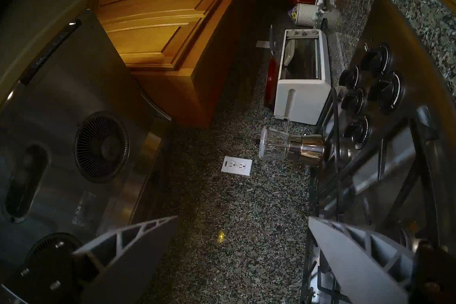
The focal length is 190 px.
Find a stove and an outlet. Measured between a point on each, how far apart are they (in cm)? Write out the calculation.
Stove: pixel (397, 172), depth ≈ 21.1 cm
Outlet: pixel (233, 165), depth ≈ 75.8 cm
Difference in the image plane ≈ 22.5 cm
Depth difference = 75.8 − 21.1 = 54.7 cm
Distance = √(difference in the image plane² + depth difference²) = √(22.5² + 54.7²) = 59.1 cm
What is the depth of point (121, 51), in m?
0.66
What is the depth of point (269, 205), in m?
0.68
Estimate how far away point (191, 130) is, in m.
0.84
